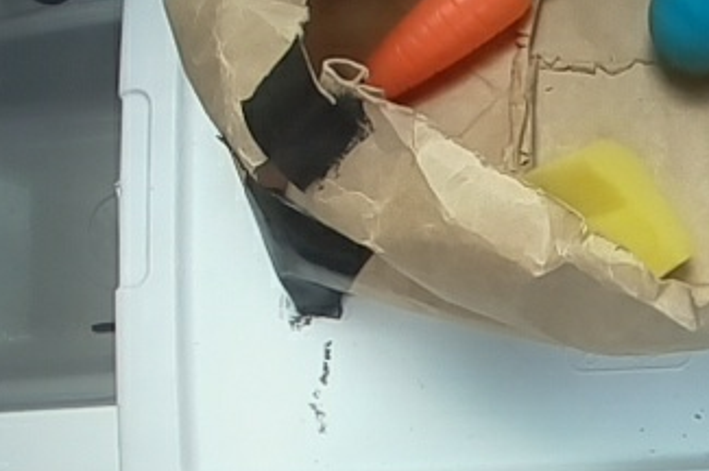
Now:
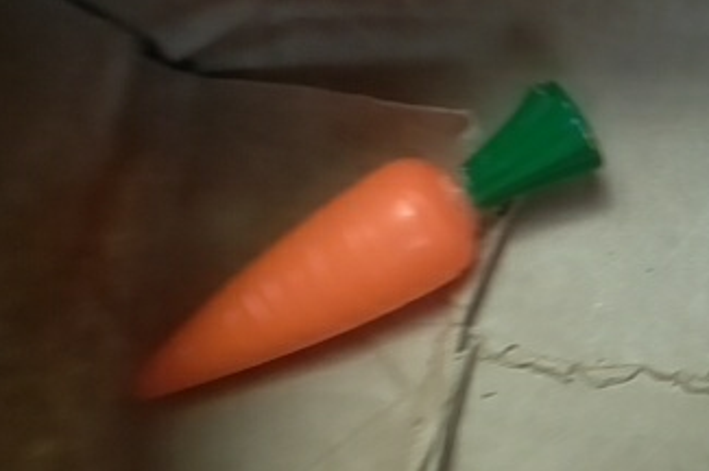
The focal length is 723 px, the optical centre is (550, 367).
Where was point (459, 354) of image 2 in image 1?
[530, 63]
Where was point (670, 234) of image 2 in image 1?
out of view
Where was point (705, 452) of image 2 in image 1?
[682, 99]
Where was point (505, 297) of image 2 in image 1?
[547, 33]
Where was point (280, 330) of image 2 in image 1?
[424, 55]
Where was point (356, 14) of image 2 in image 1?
out of view
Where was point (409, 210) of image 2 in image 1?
out of view
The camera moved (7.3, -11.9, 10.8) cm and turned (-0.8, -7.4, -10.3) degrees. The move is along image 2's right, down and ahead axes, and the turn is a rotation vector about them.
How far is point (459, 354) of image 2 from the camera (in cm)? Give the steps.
In image 1: (530, 63)
Lens distortion: small
With the camera's turn undone = (530, 63) rotated by (0.8, 7.4, 10.3) degrees = (680, 58)
Parallax in y = 58 - 354 = -296 px
Pixels from centre = 58 - 367 = -309 px
Depth = (focal length · move down - pixels from centre · move ahead) / parallax = (723 · (-11.9) - (-309) · 10.8) / (-296) = (-8603.7 - (-3337.2)) / (-296) = -5266.5 / (-296) = 17.8 cm
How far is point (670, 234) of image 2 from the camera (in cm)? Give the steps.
In image 1: out of view, so can't triangulate
Depth by eye ≈ 17.4 cm
